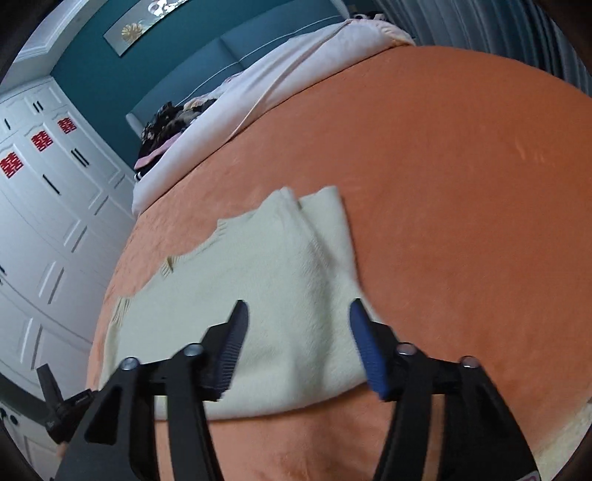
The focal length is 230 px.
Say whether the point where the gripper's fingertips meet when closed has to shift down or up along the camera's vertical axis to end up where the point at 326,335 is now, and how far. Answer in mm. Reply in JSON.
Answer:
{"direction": "down", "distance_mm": 27}

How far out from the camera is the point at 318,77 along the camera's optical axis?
0.758 meters

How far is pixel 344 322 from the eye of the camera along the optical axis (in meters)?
0.155

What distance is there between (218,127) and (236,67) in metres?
0.919

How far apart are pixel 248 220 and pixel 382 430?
0.291 meters

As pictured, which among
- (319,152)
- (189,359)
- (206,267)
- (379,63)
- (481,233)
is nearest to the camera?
(189,359)

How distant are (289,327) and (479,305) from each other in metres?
0.150

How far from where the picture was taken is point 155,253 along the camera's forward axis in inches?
19.49

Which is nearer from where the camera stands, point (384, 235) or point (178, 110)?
point (384, 235)

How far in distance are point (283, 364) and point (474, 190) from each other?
23.7 cm

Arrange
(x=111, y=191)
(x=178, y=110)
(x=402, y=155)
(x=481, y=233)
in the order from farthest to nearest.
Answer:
1. (x=111, y=191)
2. (x=178, y=110)
3. (x=402, y=155)
4. (x=481, y=233)

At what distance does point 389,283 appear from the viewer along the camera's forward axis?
170mm

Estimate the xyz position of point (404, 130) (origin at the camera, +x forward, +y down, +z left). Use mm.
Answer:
(285, -180, -164)

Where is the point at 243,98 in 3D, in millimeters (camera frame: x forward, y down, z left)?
(737, -585, 209)

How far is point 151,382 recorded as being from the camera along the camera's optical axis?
5.9 cm

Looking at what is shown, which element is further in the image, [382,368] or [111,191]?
[111,191]

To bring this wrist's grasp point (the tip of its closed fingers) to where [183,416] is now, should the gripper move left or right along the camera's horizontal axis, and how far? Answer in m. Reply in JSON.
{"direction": "left", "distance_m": 0.032}

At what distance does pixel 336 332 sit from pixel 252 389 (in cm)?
8.2

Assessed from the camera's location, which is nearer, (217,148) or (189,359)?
(189,359)

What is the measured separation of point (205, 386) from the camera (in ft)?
0.200

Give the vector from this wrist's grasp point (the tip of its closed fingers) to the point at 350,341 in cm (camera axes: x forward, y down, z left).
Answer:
(1.4, 2.7, -3.6)

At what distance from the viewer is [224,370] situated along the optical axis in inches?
2.88

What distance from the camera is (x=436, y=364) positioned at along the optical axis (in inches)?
2.66

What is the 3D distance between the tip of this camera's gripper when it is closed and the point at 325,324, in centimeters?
4.4

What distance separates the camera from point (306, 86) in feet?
2.511

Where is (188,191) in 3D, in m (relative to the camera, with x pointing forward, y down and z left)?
(0.645, -0.177, 0.339)

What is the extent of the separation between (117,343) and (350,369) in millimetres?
448
